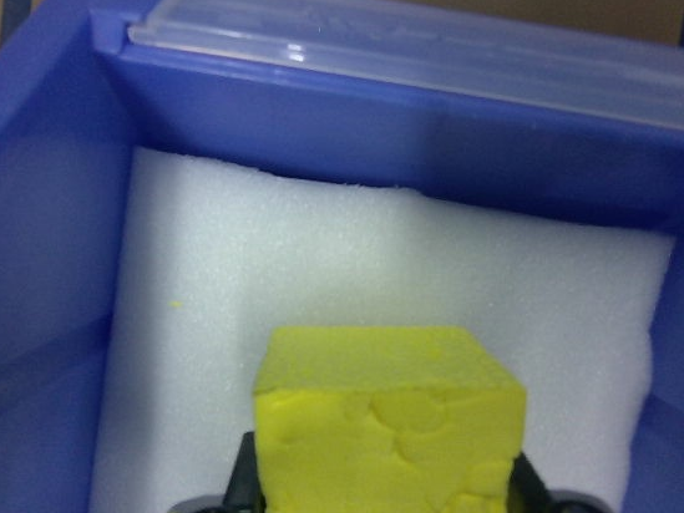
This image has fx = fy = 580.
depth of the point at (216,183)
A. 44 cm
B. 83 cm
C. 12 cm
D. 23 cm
D
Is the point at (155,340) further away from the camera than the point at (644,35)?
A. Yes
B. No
B
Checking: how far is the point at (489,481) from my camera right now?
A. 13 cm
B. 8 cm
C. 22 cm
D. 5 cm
A
